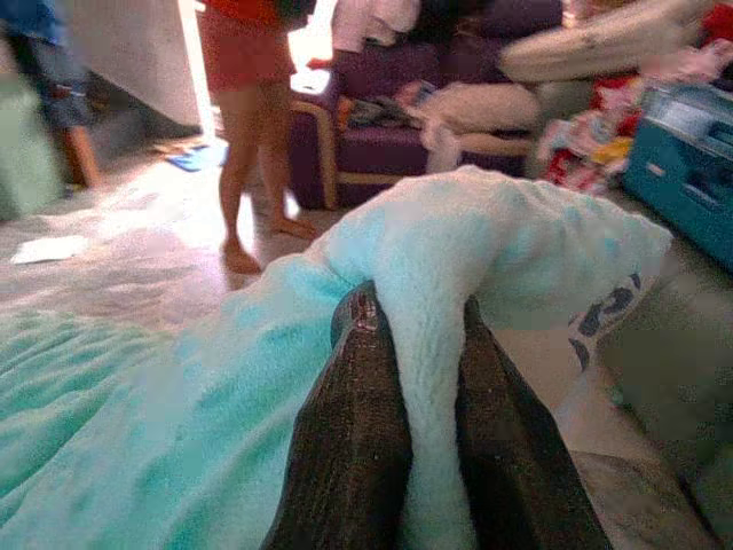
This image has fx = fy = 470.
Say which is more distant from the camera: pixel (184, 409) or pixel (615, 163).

pixel (615, 163)

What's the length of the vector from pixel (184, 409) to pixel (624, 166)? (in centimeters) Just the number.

129.7

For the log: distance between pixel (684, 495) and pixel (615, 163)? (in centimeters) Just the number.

77.8

